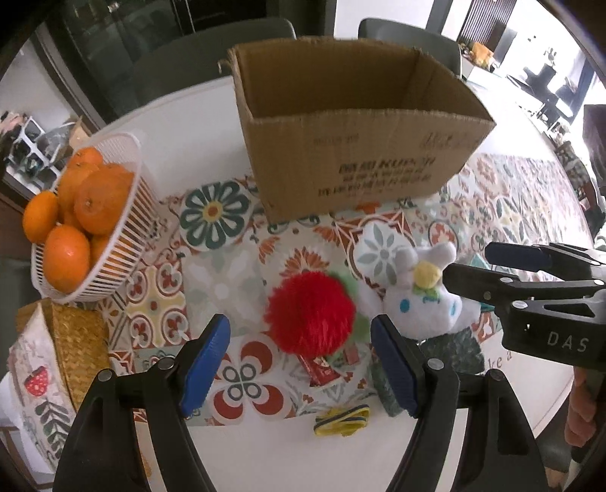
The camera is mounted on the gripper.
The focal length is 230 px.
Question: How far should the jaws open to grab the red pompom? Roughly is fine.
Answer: 7cm

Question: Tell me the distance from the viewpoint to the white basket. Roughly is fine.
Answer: 21cm

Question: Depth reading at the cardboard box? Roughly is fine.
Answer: 13cm

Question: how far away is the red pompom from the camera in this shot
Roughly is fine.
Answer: 17cm

